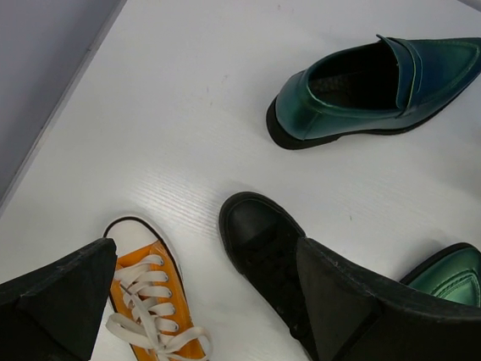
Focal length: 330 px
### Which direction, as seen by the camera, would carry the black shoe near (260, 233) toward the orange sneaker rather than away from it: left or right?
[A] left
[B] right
A

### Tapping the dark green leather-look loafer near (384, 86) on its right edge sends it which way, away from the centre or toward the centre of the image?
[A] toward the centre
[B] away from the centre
A

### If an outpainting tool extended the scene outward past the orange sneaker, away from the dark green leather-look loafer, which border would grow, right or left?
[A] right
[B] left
B

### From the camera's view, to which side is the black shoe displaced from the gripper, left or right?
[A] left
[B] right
B

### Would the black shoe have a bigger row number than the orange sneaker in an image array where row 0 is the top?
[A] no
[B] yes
A

